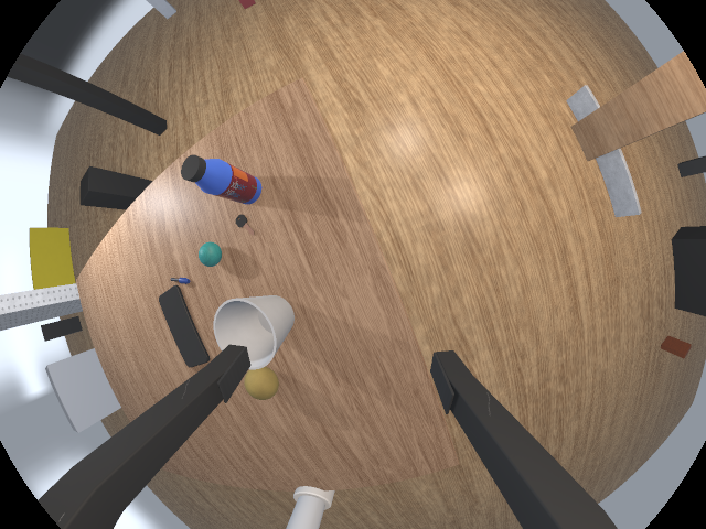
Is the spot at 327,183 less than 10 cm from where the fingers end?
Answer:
no
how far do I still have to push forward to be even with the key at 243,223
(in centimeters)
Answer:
26.9 cm
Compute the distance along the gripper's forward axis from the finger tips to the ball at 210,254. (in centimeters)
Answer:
23.3 cm
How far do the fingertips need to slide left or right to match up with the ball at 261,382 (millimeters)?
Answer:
135 mm to the left
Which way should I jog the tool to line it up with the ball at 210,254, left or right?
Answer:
left
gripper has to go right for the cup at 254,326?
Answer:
no
